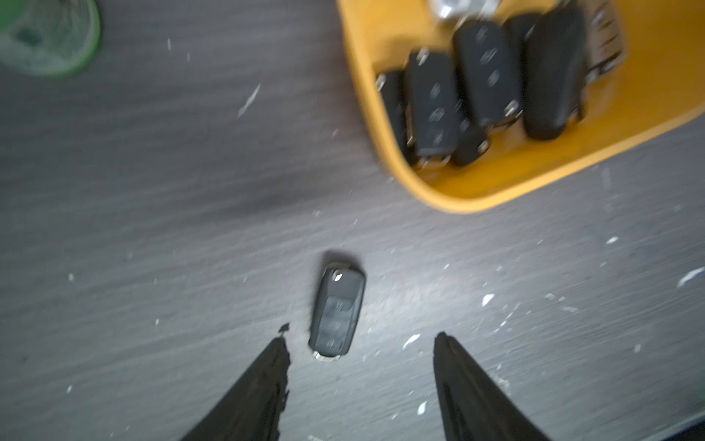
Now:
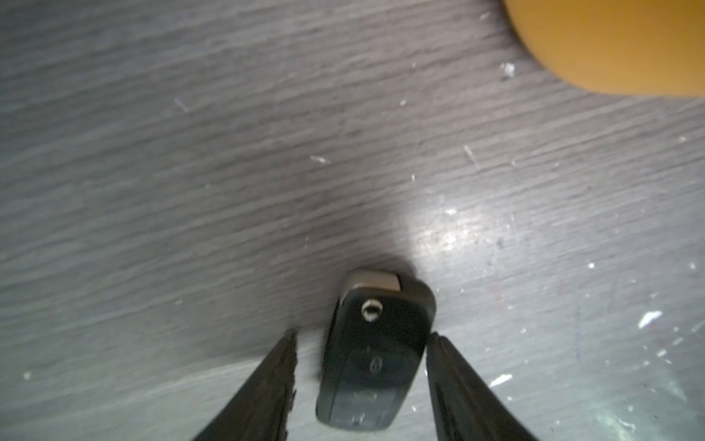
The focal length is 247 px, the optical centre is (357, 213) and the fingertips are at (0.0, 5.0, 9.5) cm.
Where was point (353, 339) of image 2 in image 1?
[328, 292]
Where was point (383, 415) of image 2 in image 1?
[343, 341]
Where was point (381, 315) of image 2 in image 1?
[341, 278]
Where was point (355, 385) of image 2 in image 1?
[329, 318]
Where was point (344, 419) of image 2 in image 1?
[322, 345]
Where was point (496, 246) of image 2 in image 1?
[396, 254]
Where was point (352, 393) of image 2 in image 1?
[328, 324]
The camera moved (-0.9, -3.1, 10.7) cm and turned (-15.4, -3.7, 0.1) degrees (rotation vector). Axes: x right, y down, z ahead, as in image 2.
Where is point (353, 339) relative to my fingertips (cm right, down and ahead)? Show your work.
Same point in image 1: (328, 292)
Lens distortion: small
With the camera's turn undone = (328, 292) rotated by (15.4, 3.7, -0.1) degrees = (345, 223)
Disparity in y = 223 - 339 = -116 px
Pixels from centre = 223 - 213 = 10 px
Depth = (focal length * move down - pixels from centre * move ahead) / disparity = (247 * (-3.1) - 10 * 10.7) / (-116) = (-765.7 - 107) / (-116) = -872.7 / (-116) = 7.5 cm
Right of the camera: about -0.1 cm
Down from the camera: about 3.6 cm
Offset = (right, down, depth) - fingertips = (-0.1, 3.6, 7.5) - (0.0, 5.0, 9.5) = (-0.1, -1.4, -2.0) cm
Between the fingers? no
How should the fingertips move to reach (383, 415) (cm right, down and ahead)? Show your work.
Same point in image 1: (343, 341)
Lens distortion: small
With the camera's turn undone = (343, 341) rotated by (15.4, 3.7, -0.1) degrees = (360, 265)
Disparity in y = 265 - 415 = -150 px
Pixels from centre = 265 - 213 = 52 px
Depth = (focal length * move down - pixels from centre * move ahead) / disparity = (247 * (-3.1) - 52 * 10.7) / (-150) = (-765.7 - 556.4) / (-150) = -1322.1 / (-150) = 8.8 cm
Right of the camera: about 0.9 cm
Down from the camera: about 6.8 cm
Offset = (right, down, depth) - fingertips = (0.9, 6.8, 8.8) - (0.0, 5.0, 9.5) = (0.9, 1.8, -0.7) cm
Between the fingers? maybe
